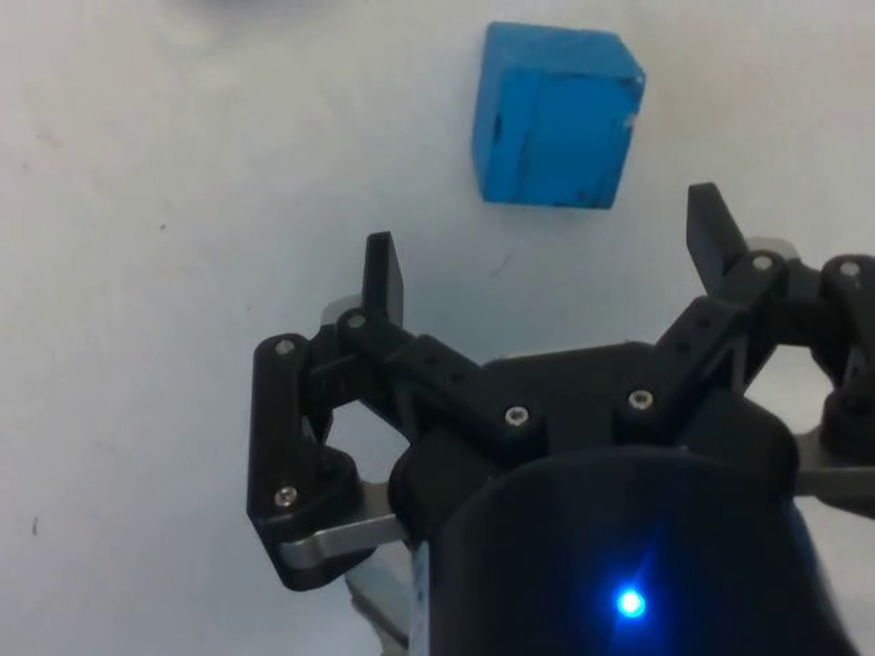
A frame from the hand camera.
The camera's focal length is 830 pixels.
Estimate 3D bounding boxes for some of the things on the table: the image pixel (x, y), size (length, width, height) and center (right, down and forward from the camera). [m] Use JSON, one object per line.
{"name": "blue block", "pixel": [558, 108], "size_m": [0.050, 0.050, 0.050], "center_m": [0.040, -0.080, 0.307]}

